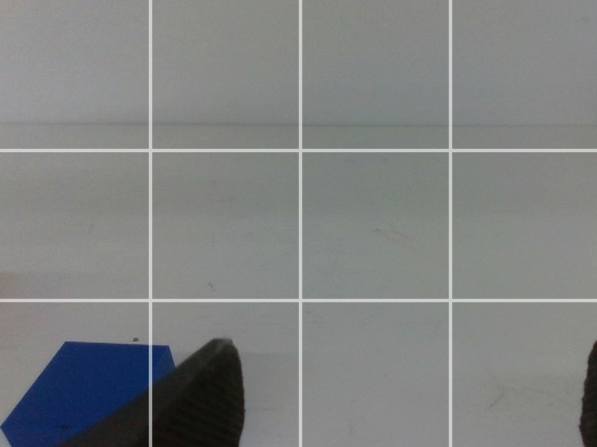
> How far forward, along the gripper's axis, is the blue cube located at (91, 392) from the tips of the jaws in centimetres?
9.9 cm.
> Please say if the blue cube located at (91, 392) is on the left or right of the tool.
Left.
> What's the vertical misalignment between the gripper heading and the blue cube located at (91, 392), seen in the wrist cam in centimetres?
Down: 7.6 cm.
